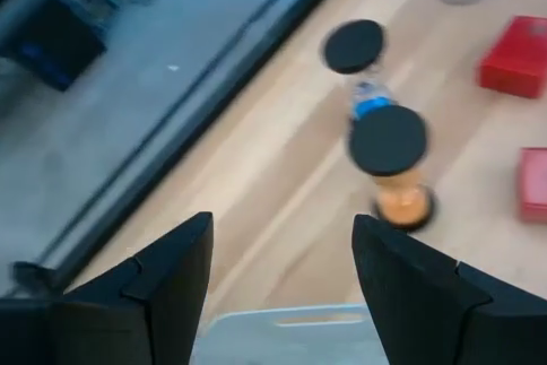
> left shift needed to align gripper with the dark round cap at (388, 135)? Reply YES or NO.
NO
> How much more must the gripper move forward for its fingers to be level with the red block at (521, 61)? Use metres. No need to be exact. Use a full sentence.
Looking down the gripper's axis, the fingertips are behind the red block at (521, 61) by 0.19 m.
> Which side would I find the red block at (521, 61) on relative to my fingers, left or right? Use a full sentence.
The side of the gripper that the red block at (521, 61) is on is the right.
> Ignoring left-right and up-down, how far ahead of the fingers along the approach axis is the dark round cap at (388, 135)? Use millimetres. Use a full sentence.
Only counting the approach direction, the dark round cap at (388, 135) is forward of the fingertip plane by 110 mm.
